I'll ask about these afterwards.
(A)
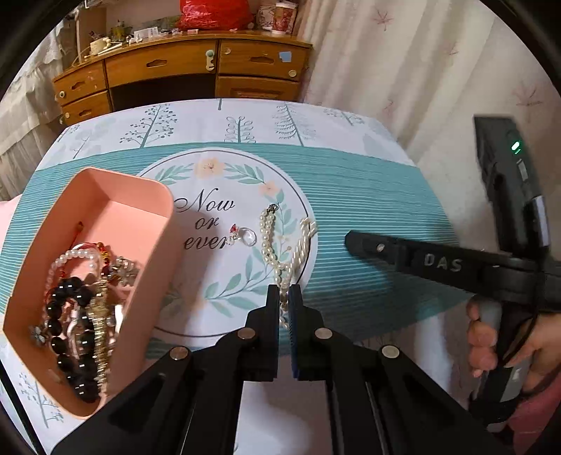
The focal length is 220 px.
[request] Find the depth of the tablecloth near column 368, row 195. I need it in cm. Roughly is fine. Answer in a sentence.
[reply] Relative to the camera, the tablecloth near column 368, row 195 sits at a depth of 23 centimeters.
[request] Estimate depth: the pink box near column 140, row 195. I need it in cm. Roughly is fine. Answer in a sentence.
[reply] In this image, the depth of the pink box near column 140, row 195 is roughly 15 centimeters.
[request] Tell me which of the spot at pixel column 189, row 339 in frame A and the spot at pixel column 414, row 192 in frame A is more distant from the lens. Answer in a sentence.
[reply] Seen from the camera, of the spot at pixel column 189, row 339 in frame A and the spot at pixel column 414, row 192 in frame A the further one is the spot at pixel column 414, row 192 in frame A.
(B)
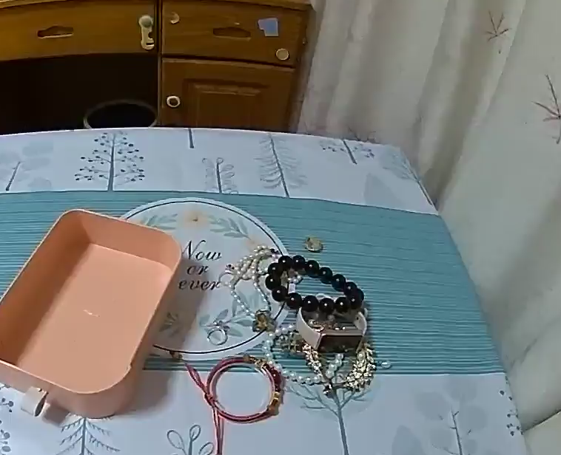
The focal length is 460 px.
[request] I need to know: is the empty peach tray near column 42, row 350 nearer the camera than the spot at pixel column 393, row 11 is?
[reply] Yes
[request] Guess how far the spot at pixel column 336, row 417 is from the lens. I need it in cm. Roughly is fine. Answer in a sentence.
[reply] The distance from the camera to the spot at pixel column 336, row 417 comes out to 36 centimeters.
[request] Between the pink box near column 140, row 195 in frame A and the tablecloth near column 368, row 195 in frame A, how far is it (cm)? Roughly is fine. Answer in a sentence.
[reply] In the real scene, the tablecloth near column 368, row 195 in frame A and the pink box near column 140, row 195 in frame A are separated by 24 centimeters, point to point.
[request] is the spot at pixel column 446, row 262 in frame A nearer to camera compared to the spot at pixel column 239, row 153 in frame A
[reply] Yes
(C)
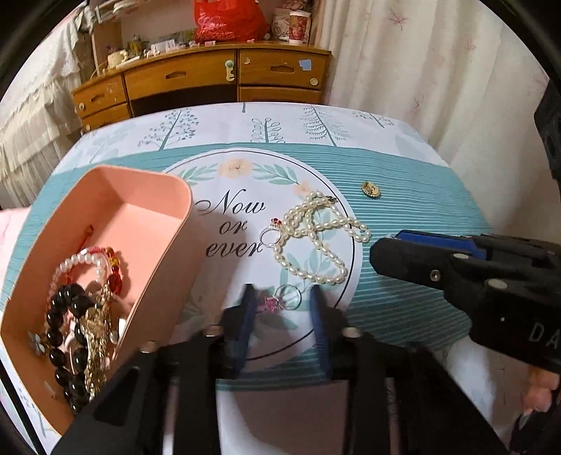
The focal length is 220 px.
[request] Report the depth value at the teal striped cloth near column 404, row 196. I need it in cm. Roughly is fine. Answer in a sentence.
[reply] The distance from the camera to the teal striped cloth near column 404, row 196 comes out to 19 centimeters.
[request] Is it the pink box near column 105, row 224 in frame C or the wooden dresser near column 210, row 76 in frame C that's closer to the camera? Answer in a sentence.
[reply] Depth-wise, of the pink box near column 105, row 224 in frame C and the wooden dresser near column 210, row 76 in frame C, the nearer is the pink box.
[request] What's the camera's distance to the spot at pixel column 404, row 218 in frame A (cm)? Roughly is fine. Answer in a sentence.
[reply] The camera sees the spot at pixel column 404, row 218 in frame A at a depth of 23 centimeters.
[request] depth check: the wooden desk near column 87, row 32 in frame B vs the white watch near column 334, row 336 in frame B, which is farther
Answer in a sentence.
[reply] Of the wooden desk near column 87, row 32 in frame B and the white watch near column 334, row 336 in frame B, the one farther from the camera is the wooden desk.
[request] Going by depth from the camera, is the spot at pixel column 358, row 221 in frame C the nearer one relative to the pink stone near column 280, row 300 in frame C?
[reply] No
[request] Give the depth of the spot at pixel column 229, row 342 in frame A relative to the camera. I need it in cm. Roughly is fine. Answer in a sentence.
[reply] From the look of it, the spot at pixel column 229, row 342 in frame A is 7 centimeters from the camera.
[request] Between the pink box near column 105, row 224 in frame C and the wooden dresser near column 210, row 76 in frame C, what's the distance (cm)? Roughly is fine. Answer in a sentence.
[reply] The real-world distance between the pink box near column 105, row 224 in frame C and the wooden dresser near column 210, row 76 in frame C is approximately 78 centimeters.
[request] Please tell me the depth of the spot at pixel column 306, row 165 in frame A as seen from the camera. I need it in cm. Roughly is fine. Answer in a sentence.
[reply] The scene depth at the spot at pixel column 306, row 165 in frame A is 24 centimeters.
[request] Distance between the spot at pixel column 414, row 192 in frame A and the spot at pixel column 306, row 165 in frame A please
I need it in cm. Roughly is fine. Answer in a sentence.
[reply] Measured in 3D, the distance from the spot at pixel column 414, row 192 in frame A to the spot at pixel column 306, row 165 in frame A is 17 centimeters.
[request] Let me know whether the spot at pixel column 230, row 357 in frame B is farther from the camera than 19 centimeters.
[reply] Yes
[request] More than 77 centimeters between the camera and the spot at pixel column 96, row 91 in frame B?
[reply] Yes
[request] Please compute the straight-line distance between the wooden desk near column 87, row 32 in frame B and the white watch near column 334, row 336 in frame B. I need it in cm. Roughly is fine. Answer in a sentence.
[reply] Measured in 3D, the distance from the wooden desk near column 87, row 32 in frame B to the white watch near column 334, row 336 in frame B is 94 centimeters.
